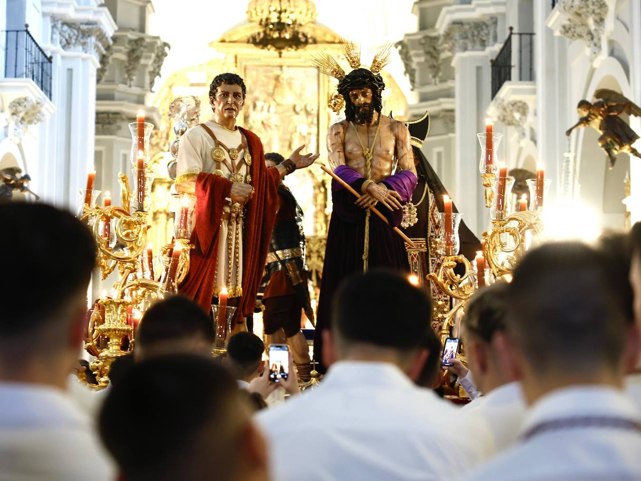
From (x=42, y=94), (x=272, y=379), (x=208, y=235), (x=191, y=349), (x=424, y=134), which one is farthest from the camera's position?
(x=42, y=94)

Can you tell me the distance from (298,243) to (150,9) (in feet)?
51.1

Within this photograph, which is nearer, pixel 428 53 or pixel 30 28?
pixel 30 28

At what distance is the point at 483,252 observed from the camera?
24.9 feet

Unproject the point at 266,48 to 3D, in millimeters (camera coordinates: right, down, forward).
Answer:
(-1053, -3746, 21195)

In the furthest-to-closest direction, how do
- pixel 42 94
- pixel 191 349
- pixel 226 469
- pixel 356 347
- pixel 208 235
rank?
pixel 42 94
pixel 208 235
pixel 191 349
pixel 356 347
pixel 226 469

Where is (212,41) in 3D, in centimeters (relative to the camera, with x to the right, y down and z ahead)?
(-241, -444, 2426)

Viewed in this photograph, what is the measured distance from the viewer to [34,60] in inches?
713

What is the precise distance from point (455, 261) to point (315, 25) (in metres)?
16.7

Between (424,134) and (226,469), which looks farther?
(424,134)

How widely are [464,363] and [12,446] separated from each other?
16.6ft

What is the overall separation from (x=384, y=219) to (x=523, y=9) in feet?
39.5

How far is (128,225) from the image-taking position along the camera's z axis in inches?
270

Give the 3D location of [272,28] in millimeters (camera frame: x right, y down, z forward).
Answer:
(-916, -4015, 20634)

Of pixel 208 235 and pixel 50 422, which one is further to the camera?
pixel 208 235

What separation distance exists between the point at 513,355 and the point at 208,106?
21.2m

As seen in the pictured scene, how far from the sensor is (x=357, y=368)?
2.59 m

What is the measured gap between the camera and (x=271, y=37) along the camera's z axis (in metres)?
20.7

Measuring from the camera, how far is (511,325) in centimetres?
218

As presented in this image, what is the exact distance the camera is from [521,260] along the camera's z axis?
87.7 inches

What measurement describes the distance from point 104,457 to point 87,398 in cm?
103

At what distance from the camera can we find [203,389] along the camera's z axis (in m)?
1.77

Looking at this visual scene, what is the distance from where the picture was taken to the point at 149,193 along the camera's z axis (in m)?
7.05
